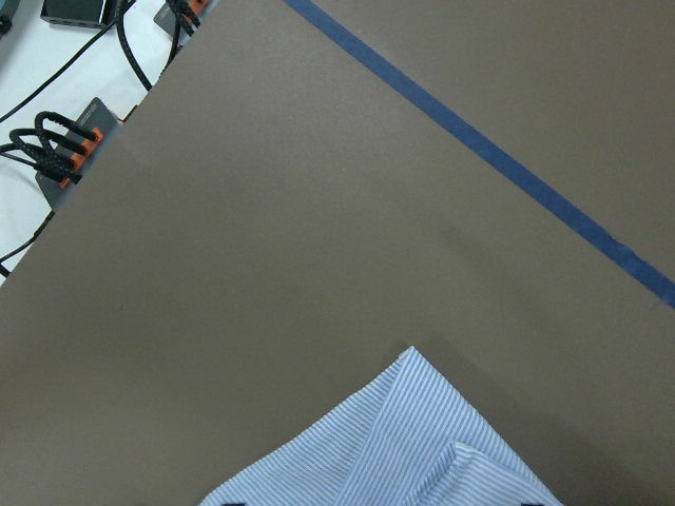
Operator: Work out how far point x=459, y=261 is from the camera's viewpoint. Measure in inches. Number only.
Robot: 10.4
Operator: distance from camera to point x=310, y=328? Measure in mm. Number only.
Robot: 281
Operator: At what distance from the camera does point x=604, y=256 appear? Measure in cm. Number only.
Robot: 24.9
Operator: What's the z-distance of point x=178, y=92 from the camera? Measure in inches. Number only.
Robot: 12.3
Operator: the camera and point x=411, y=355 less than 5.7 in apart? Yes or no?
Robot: No.
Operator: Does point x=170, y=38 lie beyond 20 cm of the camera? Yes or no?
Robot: Yes.
